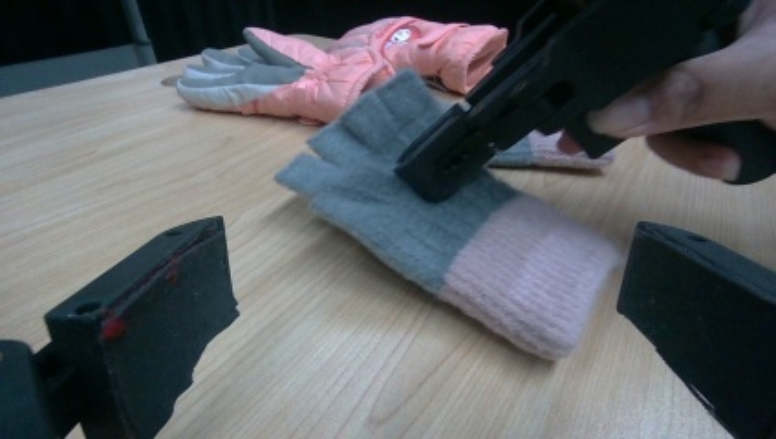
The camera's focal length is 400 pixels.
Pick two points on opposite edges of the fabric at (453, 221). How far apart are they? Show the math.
True span ≈ 15.2 cm
Edges: (336, 119), (580, 332)
Span in the image = √((580 - 336)² + (332 - 119)²) = 324 px
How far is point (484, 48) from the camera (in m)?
0.380
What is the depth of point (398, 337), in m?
0.158
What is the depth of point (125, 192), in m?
0.242
